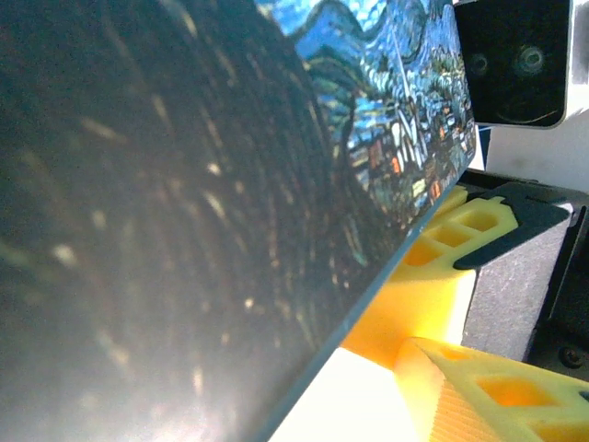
Query: The spot at (558, 31) to the spot at (566, 212), how far?
(A) 11.8 inches
(B) 6.6 inches
(C) 3.7 inches
(D) 2.1 inches
Result: D
Query: The spot at (436, 378) to the spot at (555, 68), how far?
(A) 12.5 inches
(B) 6.9 inches
(C) 3.8 inches
Result: C
Query: The spot at (465, 420) to the spot at (372, 191), how far?
(A) 1.7 inches
(B) 3.2 inches
(C) 6.0 inches
Result: A
